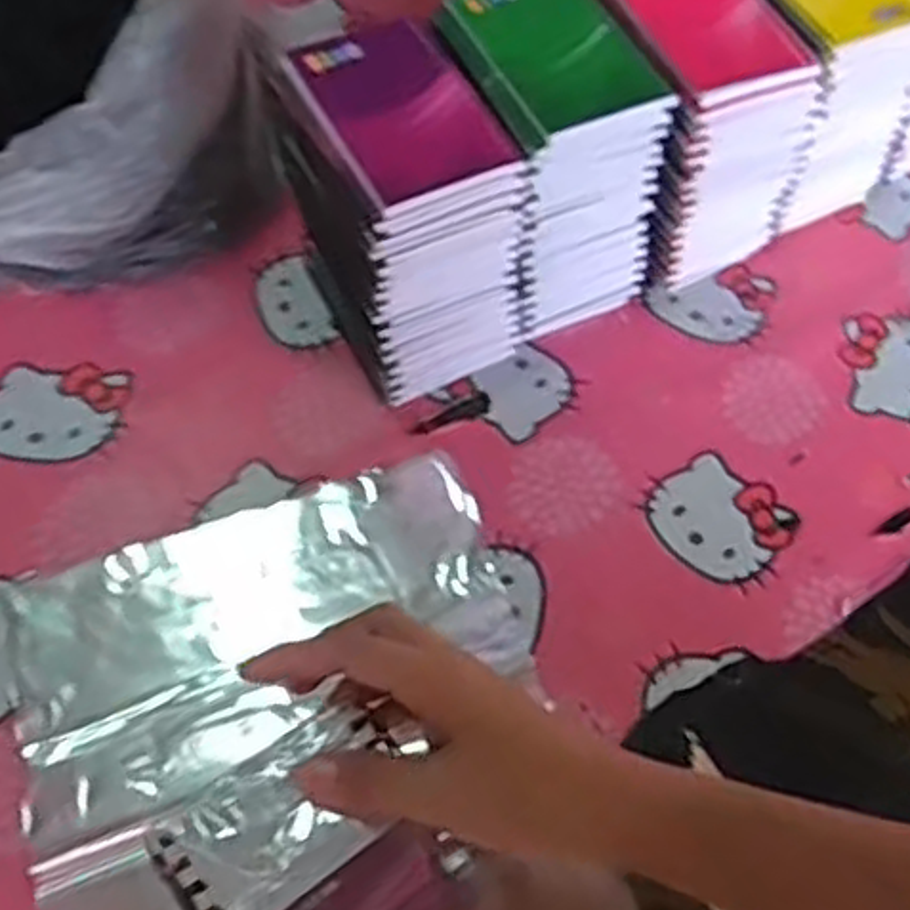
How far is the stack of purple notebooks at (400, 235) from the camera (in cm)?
65.4
